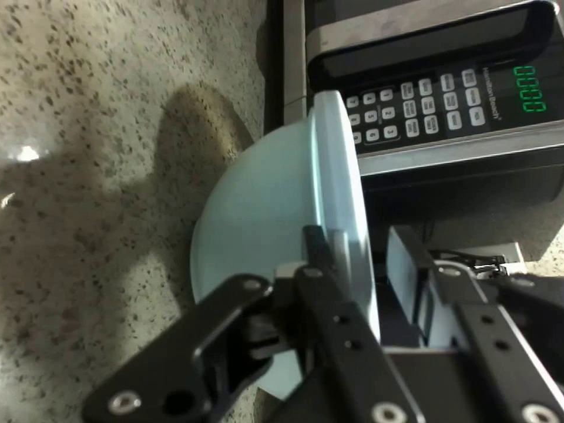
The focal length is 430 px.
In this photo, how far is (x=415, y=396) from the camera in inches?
3.31

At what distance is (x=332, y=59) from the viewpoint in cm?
36.7

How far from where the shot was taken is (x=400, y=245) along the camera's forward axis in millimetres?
160

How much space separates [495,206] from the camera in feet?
1.44

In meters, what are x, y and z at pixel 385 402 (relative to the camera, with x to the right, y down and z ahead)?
(0.017, 0.032, 0.072)

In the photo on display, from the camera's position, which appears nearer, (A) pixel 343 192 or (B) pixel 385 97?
(A) pixel 343 192

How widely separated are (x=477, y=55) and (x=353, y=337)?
0.34 metres

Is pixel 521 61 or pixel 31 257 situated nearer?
pixel 31 257

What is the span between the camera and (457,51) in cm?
35.1

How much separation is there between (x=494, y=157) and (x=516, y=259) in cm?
32.2

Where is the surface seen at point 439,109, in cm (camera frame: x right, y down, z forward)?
(12.6, -8.2, 34.6)

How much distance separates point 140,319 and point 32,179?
84 mm

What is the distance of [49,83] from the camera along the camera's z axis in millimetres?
178

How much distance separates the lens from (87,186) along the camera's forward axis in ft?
0.62

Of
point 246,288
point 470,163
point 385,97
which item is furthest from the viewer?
point 385,97

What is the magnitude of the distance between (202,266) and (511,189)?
308mm

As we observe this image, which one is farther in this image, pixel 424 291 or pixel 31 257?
pixel 31 257

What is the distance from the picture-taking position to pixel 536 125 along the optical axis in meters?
0.32

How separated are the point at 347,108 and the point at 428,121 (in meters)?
0.07

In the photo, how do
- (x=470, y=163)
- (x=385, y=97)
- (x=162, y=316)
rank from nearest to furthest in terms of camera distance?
(x=162, y=316) < (x=470, y=163) < (x=385, y=97)

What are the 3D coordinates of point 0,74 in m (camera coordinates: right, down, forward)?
(-0.102, -0.050, 0.157)

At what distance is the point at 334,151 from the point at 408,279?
63mm

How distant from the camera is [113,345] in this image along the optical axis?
190 mm
